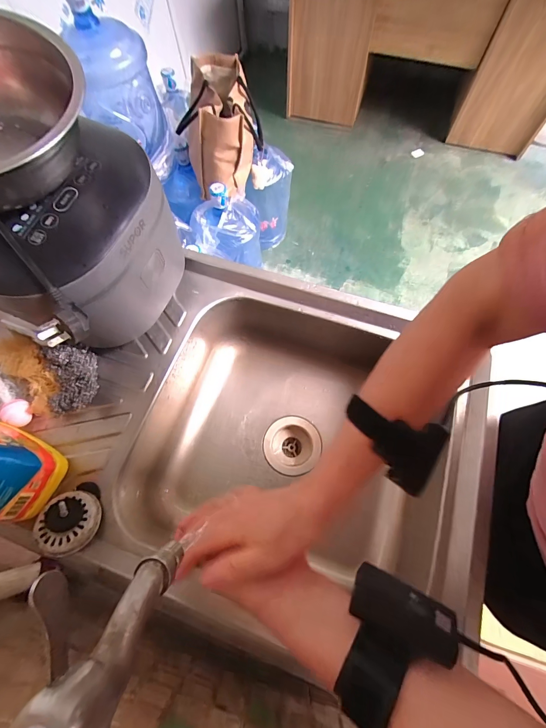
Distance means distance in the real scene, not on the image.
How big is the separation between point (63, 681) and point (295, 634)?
176mm

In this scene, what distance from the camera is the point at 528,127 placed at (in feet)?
5.73

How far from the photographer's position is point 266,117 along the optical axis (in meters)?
1.95

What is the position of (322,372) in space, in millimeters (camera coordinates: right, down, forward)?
(100, 18, 637)

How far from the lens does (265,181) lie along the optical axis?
1.25 metres

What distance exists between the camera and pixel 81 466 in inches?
17.47

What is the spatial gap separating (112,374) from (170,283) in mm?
175

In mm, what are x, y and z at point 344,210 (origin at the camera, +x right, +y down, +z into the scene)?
(383, -825, 1698)

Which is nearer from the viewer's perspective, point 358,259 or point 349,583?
point 349,583

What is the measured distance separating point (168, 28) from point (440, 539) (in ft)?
7.30

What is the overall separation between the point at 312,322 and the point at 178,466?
14.15 inches

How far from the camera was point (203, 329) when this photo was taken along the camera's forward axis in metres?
0.57

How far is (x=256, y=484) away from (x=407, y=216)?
1585 mm

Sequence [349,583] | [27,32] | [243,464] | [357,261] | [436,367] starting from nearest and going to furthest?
[436,367] → [27,32] → [349,583] → [243,464] → [357,261]

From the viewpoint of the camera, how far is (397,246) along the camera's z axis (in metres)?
1.56

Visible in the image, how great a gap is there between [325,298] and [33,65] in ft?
1.48

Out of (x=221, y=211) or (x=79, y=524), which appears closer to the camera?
(x=79, y=524)

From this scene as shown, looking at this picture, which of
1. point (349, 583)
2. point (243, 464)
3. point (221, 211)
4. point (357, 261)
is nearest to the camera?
point (349, 583)

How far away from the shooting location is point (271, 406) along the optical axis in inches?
25.10

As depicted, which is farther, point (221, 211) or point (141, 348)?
point (221, 211)

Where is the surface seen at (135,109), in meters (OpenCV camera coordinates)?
(-0.435, -0.805, 1.001)

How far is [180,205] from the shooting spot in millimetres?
1183

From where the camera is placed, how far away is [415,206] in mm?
1620
